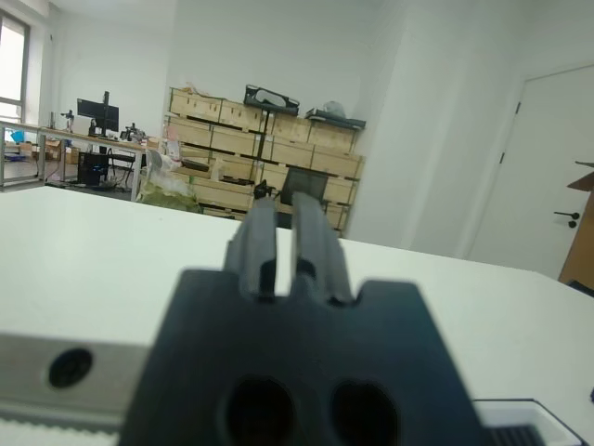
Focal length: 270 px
Of the two, point x=362, y=136 and point x=397, y=52, which is closest to the camera? Answer in JSON.
Answer: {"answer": "point x=397, y=52"}
Estimate depth: point x=344, y=56. In m, please. Answer in JSON.
Answer: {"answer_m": 3.23}
the depth at point x=339, y=202? In m, please. Answer in JSON.
Answer: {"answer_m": 3.31}
